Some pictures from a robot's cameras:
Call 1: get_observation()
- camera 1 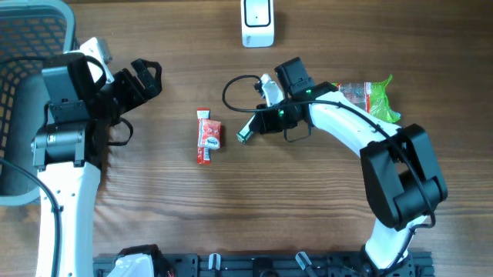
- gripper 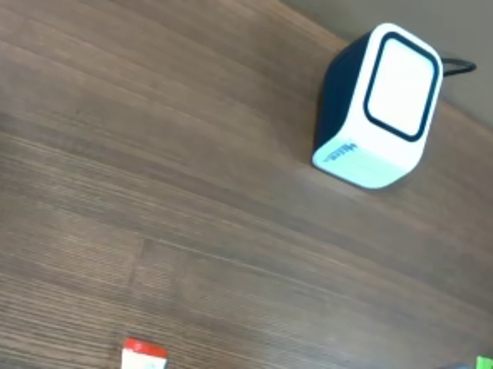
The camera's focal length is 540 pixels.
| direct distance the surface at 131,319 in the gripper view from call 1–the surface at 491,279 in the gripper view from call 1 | 40.9 cm. |
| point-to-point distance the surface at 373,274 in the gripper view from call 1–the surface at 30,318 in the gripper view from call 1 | 30.2 cm. |
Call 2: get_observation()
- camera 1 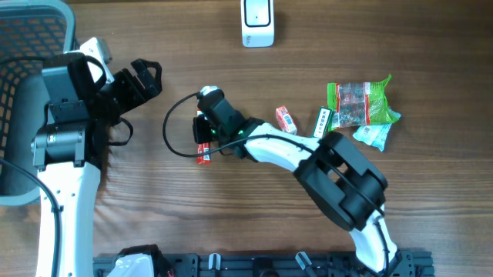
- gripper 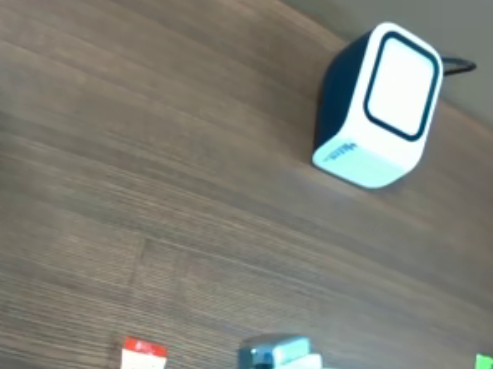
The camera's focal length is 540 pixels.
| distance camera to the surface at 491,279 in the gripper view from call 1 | 59.1 cm. |
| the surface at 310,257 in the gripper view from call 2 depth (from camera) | 46.8 cm. |
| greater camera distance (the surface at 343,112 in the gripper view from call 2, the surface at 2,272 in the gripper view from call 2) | The surface at 343,112 in the gripper view from call 2. |
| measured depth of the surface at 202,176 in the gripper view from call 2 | 43.4 cm. |
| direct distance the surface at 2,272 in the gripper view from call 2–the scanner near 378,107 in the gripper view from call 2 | 32.1 cm. |
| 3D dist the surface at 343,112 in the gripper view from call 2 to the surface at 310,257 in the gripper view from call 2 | 12.7 cm. |
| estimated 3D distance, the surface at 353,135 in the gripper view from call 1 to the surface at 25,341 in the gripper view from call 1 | 29.6 cm. |
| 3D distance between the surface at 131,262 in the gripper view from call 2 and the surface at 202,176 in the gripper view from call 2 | 9.5 cm. |
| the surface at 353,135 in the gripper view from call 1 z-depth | 45.9 cm. |
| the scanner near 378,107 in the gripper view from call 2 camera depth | 46.8 cm. |
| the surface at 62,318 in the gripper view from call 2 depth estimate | 34.2 cm. |
